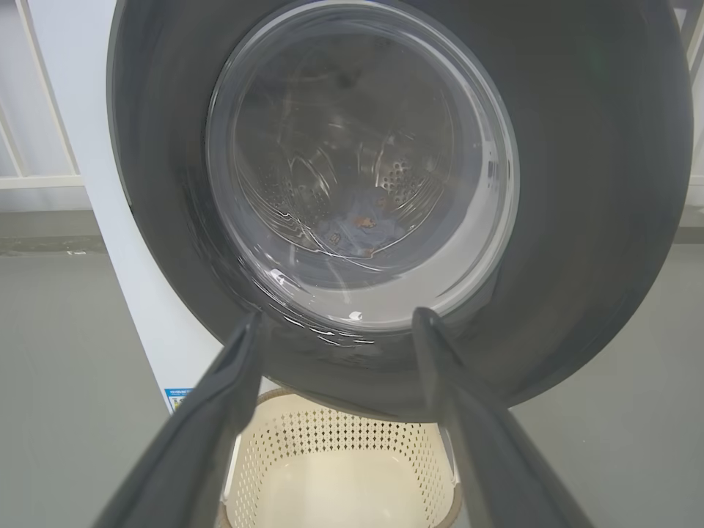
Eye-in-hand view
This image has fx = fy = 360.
From the camera, how far is the spot at pixel <200, 244>?
39.1 centimeters
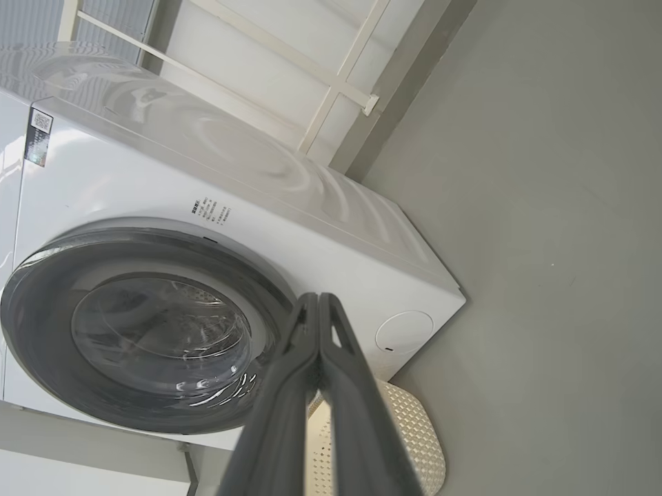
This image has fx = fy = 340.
From the camera, how far is the washing machine at pixel <143, 185>?
38.7 centimeters
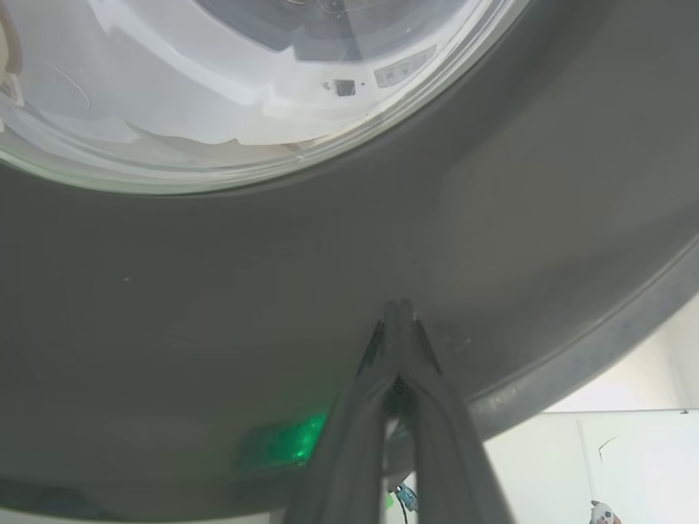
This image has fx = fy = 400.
From the camera, how far is the white board at pixel <673, 471>?
114.1 centimeters
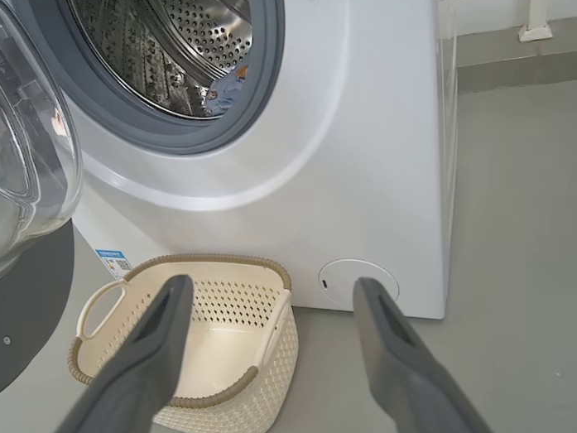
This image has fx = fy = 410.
From the camera, how far is the spot at pixel <267, 267>?
52.7 centimeters
